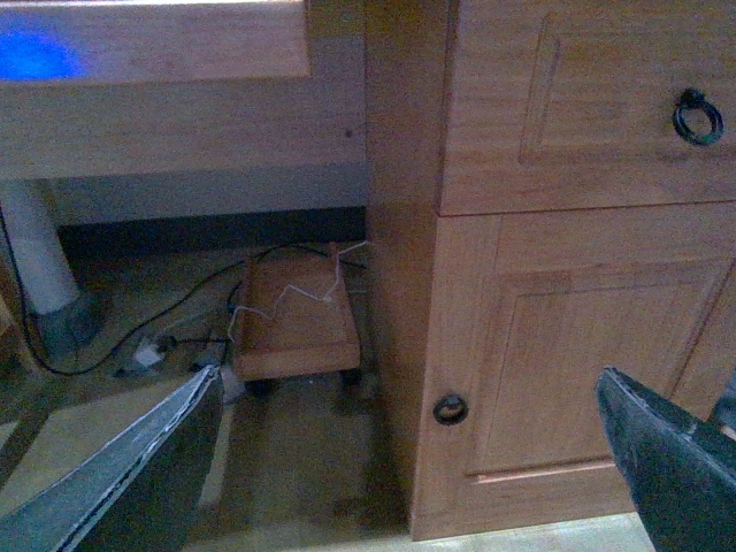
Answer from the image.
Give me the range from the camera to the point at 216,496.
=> Approximately 82.0 cm
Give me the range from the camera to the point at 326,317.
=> Approximately 115.9 cm
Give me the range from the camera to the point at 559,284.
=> Approximately 46.2 cm
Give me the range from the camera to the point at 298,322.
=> Approximately 115.4 cm
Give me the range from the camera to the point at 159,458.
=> Approximately 7.5 cm
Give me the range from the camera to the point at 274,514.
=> Approximately 78.0 cm
